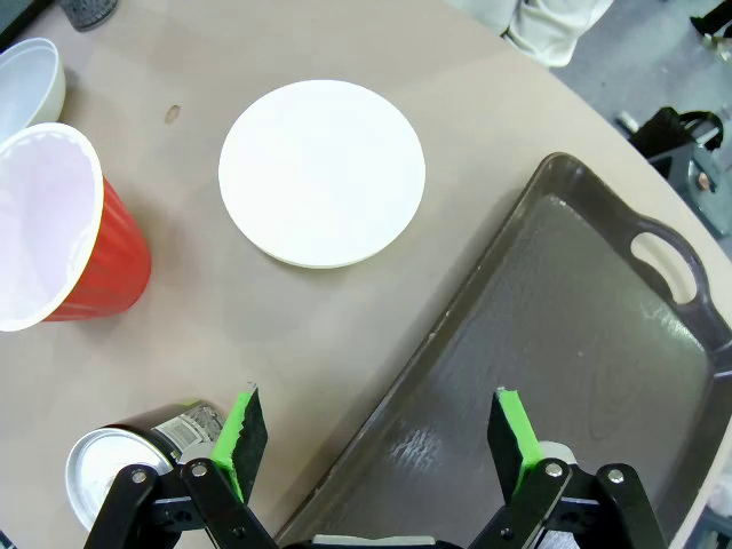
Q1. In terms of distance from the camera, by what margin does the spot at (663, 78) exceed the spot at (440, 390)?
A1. Something like 122.4 centimetres.

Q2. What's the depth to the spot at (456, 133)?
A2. It's roughly 28.5 centimetres from the lens.

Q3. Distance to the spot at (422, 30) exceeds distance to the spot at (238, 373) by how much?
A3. Depth difference is 6.2 centimetres.

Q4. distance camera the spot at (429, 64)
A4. About 29.4 centimetres.

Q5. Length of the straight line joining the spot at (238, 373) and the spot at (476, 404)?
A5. Roughly 14.9 centimetres in a straight line.

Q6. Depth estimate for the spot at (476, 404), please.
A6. The spot at (476, 404) sits about 25.0 centimetres away.

